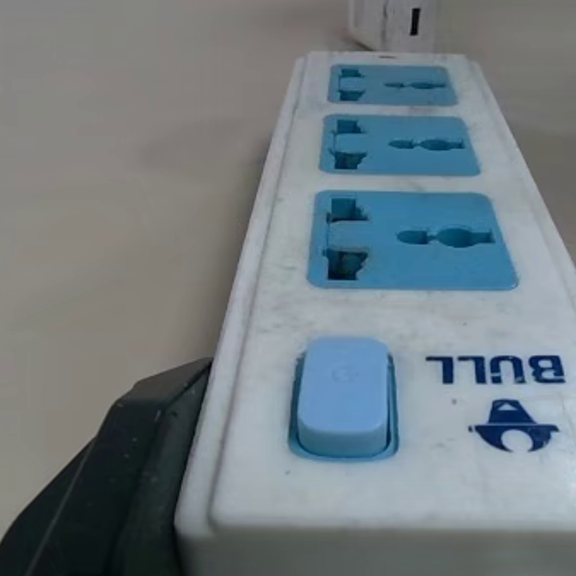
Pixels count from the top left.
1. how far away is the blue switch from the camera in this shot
About 8.3 centimeters.
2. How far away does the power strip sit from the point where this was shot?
About 7.7 centimeters.
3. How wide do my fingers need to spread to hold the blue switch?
About 1.2 centimeters.
